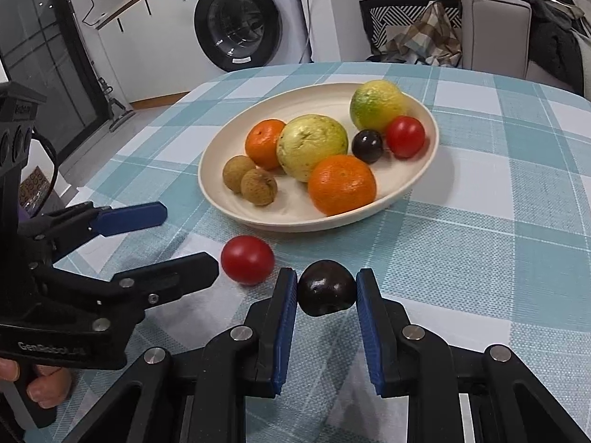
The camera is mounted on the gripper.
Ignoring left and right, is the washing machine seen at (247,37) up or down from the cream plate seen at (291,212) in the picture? up
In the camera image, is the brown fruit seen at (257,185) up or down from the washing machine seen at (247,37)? down
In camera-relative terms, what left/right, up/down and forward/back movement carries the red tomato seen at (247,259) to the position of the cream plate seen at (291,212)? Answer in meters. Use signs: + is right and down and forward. 0.020, -0.026, 0.046
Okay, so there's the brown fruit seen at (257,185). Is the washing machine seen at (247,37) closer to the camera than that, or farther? farther
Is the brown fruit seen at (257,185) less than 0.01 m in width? nope
